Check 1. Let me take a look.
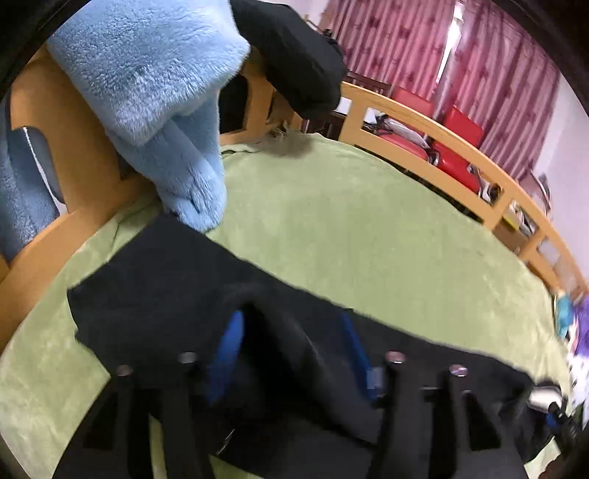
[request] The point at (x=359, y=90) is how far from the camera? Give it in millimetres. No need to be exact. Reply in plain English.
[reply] The point at (x=359, y=90) has a depth from the camera of 592 millimeters.
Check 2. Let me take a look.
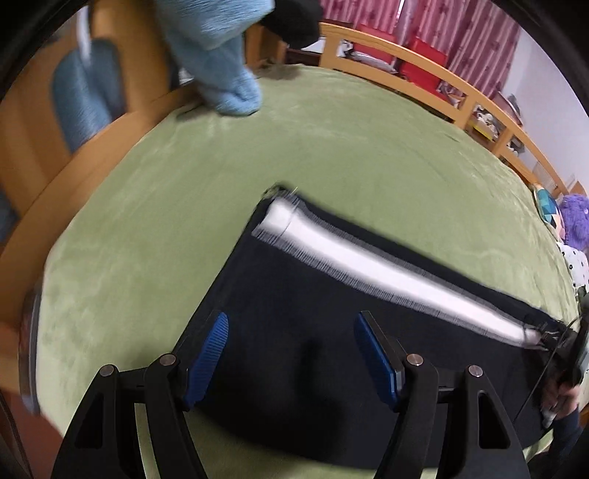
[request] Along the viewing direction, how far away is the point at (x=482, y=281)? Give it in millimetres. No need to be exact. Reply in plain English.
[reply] The point at (x=482, y=281) has a depth from the camera of 262 millimeters.
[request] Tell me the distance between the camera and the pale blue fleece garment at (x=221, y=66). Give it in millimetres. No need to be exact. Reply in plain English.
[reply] From the look of it, the pale blue fleece garment at (x=221, y=66) is 308 millimeters from the camera.
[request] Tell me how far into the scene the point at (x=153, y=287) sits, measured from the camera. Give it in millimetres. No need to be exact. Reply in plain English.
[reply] The range from the camera to the point at (x=153, y=287) is 184 millimeters.
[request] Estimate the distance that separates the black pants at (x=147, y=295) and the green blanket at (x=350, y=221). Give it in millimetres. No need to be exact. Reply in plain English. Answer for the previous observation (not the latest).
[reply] The black pants at (x=147, y=295) and the green blanket at (x=350, y=221) sit about 384 millimeters from each other.
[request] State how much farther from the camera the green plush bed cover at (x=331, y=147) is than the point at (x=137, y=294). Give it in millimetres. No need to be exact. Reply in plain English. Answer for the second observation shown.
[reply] Depth-wise, the green plush bed cover at (x=331, y=147) exceeds the point at (x=137, y=294) by 195 millimeters.
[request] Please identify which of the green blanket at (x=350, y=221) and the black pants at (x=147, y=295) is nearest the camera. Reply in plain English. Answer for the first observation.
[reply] The green blanket at (x=350, y=221) and the black pants at (x=147, y=295) differ in depth, and the closer of them is the black pants.
